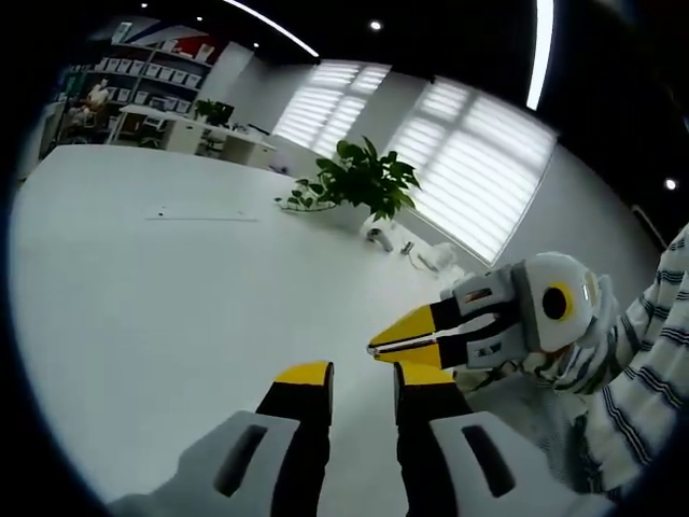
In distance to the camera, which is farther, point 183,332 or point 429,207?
point 429,207

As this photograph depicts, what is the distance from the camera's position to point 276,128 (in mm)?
3498

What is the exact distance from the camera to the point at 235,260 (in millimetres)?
355

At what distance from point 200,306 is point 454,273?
1473 mm

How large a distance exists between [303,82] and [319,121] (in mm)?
1233

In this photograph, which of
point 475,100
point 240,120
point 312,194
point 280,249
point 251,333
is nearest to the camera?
point 251,333

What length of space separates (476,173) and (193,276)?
257.8 cm

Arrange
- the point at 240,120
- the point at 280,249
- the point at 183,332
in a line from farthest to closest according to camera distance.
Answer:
the point at 240,120
the point at 280,249
the point at 183,332

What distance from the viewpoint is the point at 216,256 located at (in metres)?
0.33

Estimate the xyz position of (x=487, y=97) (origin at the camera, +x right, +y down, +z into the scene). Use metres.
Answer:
(1.520, -1.988, 1.875)

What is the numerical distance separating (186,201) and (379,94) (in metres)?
3.11

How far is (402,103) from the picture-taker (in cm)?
238.7

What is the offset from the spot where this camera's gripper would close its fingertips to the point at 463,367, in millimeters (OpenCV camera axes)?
(75, 21, 33)

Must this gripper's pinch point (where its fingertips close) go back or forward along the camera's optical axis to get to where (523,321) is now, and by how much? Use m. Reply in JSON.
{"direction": "forward", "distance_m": 0.033}

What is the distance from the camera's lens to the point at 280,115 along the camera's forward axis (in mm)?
3442

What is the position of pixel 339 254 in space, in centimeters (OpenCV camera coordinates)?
(-5.7, -2.5, 63.9)

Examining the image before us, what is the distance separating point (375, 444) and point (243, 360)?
0.578ft

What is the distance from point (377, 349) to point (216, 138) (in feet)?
15.87

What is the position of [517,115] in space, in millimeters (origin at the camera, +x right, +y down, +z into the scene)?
(1811, -1702, 1745)

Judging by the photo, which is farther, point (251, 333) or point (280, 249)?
point (280, 249)

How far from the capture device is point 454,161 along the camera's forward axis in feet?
7.23

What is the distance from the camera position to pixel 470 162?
2123mm

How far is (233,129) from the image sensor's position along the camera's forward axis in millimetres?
2664

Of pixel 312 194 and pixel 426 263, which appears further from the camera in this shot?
pixel 426 263

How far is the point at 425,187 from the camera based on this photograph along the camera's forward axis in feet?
7.82

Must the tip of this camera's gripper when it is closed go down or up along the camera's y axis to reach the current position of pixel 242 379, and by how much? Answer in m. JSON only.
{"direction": "down", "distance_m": 0.062}

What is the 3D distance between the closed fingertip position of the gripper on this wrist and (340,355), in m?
0.21
